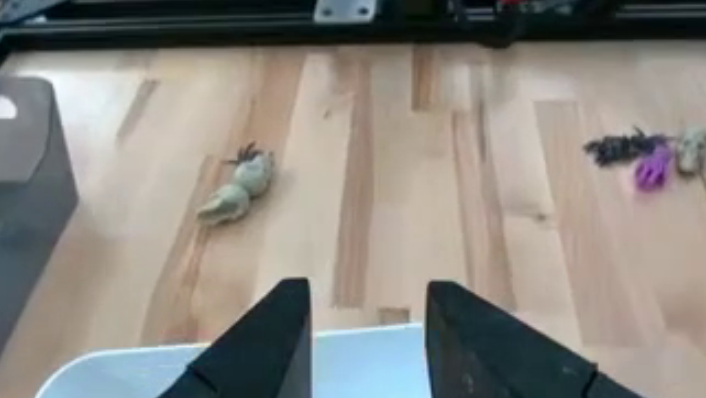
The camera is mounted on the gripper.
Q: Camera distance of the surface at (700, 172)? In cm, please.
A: 46.0 centimetres
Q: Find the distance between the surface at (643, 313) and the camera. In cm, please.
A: 38.2 centimetres
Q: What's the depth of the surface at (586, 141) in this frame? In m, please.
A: 0.487 metres
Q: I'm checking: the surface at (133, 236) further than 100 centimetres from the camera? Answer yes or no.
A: no
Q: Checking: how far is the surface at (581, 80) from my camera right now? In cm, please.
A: 54.0 centimetres
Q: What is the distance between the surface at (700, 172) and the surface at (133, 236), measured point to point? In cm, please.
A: 35.8 centimetres
